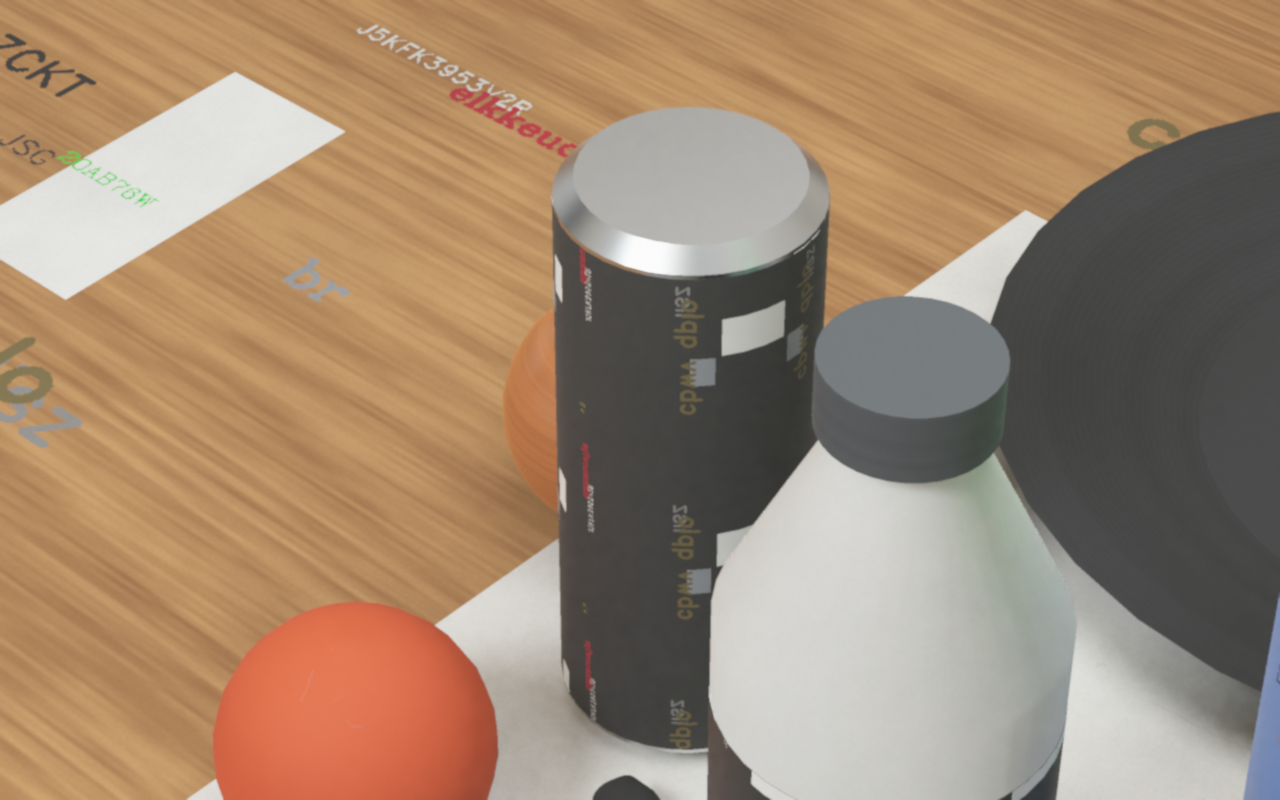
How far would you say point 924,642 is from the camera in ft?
1.610

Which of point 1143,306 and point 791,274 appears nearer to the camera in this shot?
point 791,274

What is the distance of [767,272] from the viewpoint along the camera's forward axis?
0.583 m

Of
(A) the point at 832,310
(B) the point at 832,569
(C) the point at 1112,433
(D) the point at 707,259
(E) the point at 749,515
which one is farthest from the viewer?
(A) the point at 832,310

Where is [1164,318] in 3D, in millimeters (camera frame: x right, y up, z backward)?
(128, 20, -765)

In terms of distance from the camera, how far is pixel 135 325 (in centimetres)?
78.1

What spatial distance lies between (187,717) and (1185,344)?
25.8cm

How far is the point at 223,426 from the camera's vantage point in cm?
75.1

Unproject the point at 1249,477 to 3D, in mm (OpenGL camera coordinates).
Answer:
(141, -18, -727)

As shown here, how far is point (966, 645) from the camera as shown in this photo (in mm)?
493

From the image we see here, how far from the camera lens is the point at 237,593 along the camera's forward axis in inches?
27.80

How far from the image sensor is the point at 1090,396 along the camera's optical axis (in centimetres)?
73.6

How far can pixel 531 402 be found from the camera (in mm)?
689

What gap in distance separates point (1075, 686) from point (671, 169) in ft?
0.527

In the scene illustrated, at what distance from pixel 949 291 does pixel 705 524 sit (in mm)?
189

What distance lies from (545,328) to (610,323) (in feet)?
0.343

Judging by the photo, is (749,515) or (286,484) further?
(286,484)

